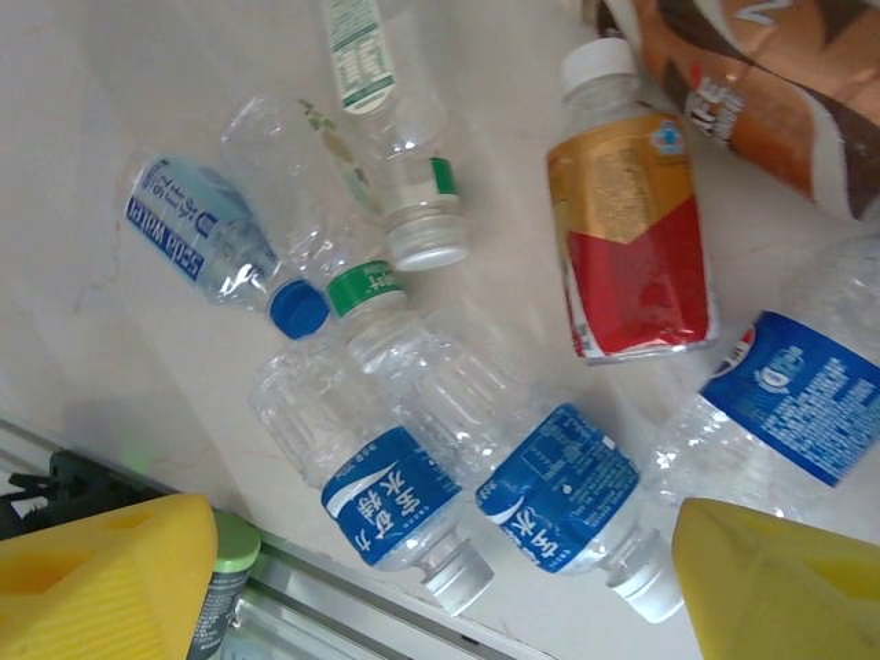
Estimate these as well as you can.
Could you tell me whether the red-and-orange bottle @ (631, 234) would fit into a gap 30 millimeters wide?
no
What's the depth to the red-and-orange bottle @ (631, 234), in mm? Number only.
204
The red-and-orange bottle @ (631, 234), length end to end, in mm? Number only.
133
camera to the blue-labelled bottle @ (377, 502) distance pls
Answer in mm. Number only.
258
